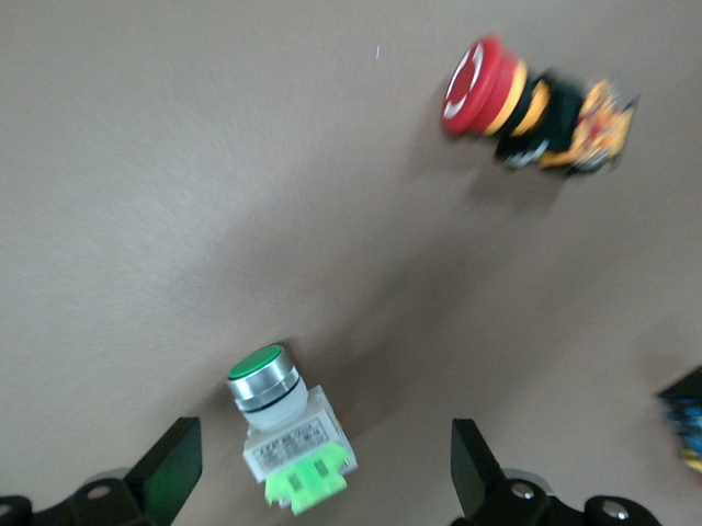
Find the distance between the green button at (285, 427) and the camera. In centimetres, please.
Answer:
Close to 18.2 centimetres.
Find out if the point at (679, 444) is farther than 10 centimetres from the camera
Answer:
yes
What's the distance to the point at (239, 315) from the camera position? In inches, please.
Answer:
7.7 inches, roughly.
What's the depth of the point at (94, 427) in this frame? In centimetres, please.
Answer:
About 18.9 centimetres.
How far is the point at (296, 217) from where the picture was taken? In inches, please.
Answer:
About 7.6 inches from the camera.
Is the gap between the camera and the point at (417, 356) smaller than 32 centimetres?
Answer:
yes
